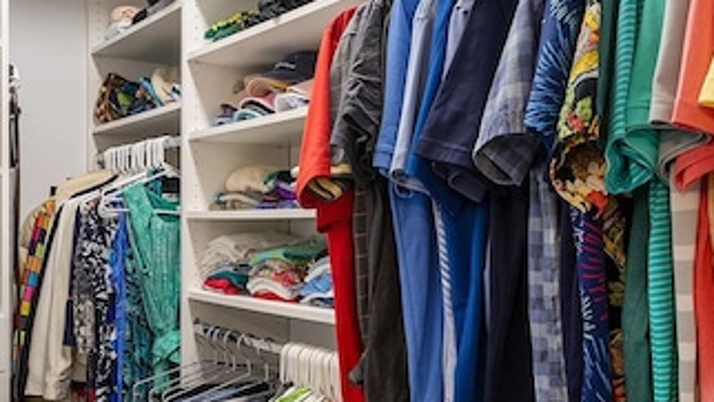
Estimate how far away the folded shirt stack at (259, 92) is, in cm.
195.2
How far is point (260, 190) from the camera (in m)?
2.045
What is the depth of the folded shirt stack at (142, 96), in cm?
266.8
